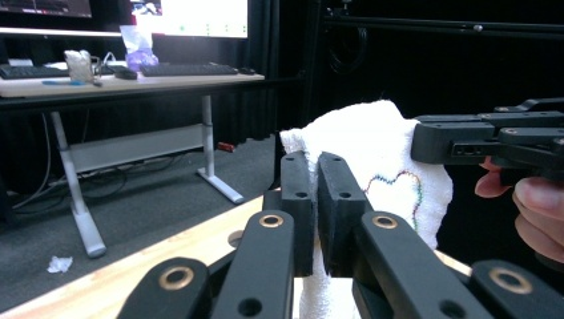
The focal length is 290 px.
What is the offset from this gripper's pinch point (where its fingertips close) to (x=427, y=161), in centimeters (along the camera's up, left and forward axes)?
(0.6, -7.6, 5.6)

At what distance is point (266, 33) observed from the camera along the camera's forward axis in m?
2.279

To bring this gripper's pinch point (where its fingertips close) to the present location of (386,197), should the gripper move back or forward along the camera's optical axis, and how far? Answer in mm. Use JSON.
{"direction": "forward", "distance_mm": 57}

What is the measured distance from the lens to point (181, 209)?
5.333 ft

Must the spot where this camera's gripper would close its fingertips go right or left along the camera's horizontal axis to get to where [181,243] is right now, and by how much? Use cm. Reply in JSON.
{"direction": "left", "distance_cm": 18.5}

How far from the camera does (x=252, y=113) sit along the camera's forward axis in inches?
99.74

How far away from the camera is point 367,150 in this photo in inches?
6.52

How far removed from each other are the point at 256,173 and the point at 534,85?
158.2 cm

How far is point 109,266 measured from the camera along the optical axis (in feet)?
1.458

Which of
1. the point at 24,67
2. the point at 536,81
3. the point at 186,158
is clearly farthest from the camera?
the point at 186,158

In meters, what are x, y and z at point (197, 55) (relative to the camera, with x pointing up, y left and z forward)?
(0.698, 0.564, 1.916)

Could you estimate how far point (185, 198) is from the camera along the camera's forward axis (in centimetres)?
172.8

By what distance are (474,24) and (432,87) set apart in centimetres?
27.5

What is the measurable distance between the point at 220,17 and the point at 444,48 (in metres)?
1.103

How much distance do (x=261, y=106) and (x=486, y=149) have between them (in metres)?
2.476

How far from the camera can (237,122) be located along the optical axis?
8.082 feet

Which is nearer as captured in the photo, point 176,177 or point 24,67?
point 24,67

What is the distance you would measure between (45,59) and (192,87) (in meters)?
0.748

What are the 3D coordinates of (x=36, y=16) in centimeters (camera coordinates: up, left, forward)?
(57.6, 98.7, 115.3)

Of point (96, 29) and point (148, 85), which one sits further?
point (96, 29)

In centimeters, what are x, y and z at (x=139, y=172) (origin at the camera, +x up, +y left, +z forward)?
(-8.4, 98.2, 197.2)

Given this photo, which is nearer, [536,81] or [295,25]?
[536,81]

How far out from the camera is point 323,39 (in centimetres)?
141.2

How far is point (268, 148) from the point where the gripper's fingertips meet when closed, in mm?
2432

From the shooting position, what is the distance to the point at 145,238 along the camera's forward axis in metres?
1.394

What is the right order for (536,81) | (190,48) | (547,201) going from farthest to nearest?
1. (190,48)
2. (536,81)
3. (547,201)

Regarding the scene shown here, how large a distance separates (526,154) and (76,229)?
5.731 feet
